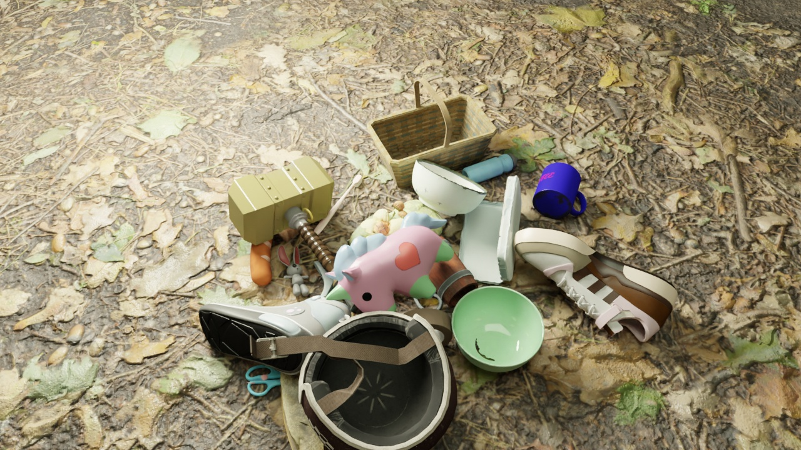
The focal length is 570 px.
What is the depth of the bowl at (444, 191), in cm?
113.0
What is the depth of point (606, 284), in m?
0.949
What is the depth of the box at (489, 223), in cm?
109.3
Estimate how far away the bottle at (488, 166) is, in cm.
124.1
